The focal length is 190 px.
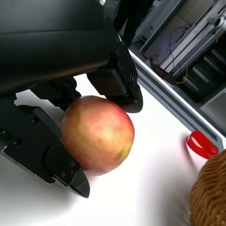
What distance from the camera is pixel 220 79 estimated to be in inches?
106.39

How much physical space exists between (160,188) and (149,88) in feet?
0.803

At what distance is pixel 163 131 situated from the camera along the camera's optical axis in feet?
1.031

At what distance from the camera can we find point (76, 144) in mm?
122

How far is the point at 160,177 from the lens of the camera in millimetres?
229

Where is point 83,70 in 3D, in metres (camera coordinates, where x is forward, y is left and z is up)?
(0.087, 0.014, 0.020)

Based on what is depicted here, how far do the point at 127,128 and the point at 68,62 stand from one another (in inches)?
2.88

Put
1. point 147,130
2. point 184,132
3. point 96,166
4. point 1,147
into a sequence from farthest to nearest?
point 184,132 > point 147,130 > point 96,166 > point 1,147

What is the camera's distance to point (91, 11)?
8.1 centimetres

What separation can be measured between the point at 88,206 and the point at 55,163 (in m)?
0.077

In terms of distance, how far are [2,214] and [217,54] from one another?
117.08 inches

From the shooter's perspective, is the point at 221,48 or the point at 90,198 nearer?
the point at 90,198

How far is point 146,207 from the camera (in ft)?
0.609

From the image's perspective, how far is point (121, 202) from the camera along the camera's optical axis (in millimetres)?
173

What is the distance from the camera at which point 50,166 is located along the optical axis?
93 mm

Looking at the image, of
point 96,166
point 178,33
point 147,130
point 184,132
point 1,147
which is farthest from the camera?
point 178,33

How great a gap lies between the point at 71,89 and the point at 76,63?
0.260 ft

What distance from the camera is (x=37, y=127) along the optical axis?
0.087 m

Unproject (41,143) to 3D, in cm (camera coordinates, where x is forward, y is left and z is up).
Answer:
(9.0, 3.5, -1.5)

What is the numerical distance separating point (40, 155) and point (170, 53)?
276.6 cm

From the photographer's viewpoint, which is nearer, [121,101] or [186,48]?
[121,101]

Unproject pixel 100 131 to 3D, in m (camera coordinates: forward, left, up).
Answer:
(0.123, 0.008, -0.013)

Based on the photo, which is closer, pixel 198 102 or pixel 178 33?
pixel 178 33
